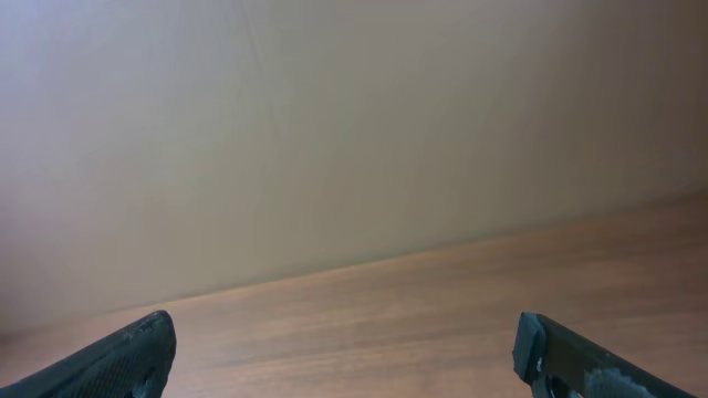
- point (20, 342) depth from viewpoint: 77.2 centimeters.
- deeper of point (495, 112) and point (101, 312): Point (101, 312).
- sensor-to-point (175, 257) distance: 72.5 centimeters.
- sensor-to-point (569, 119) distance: 56.0 centimeters.
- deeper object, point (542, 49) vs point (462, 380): Point (542, 49).
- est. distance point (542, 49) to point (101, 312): 100.2 centimeters.
